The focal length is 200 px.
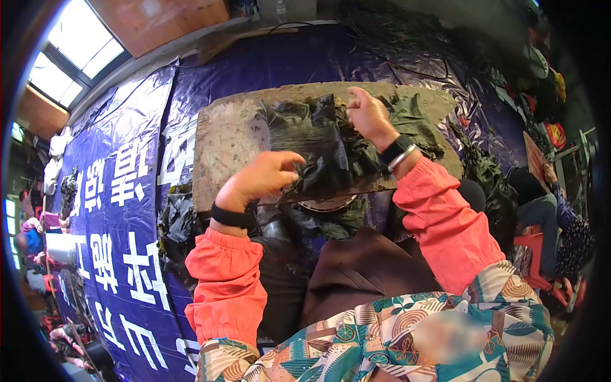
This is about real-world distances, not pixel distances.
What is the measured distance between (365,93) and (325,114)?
11.8 cm

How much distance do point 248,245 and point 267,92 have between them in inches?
14.64

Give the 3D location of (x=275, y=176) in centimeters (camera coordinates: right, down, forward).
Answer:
(-4.8, -2.3, 29.8)

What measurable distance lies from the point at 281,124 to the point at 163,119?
3.238ft

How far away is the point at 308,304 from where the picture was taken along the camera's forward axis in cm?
32.1

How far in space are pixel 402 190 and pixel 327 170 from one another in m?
0.157

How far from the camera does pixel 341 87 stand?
45.7cm

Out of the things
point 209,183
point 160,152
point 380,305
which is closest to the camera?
point 380,305

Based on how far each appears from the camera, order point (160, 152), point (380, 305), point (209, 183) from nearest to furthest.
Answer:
1. point (380, 305)
2. point (209, 183)
3. point (160, 152)

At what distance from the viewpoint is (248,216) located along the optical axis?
988 mm

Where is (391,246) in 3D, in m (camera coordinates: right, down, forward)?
(0.196, 0.127, 0.408)

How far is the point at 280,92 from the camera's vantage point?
447 millimetres

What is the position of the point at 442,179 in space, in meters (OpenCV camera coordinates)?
(0.213, -0.019, 0.254)

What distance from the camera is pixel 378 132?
301mm

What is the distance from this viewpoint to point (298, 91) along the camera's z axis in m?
0.447

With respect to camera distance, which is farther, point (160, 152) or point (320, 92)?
point (160, 152)

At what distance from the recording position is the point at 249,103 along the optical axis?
0.443 m

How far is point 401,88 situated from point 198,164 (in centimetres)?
58.3

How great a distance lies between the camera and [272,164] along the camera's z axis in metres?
0.300

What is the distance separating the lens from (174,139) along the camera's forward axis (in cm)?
87.2

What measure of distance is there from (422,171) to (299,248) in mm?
589

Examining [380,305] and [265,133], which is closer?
[380,305]
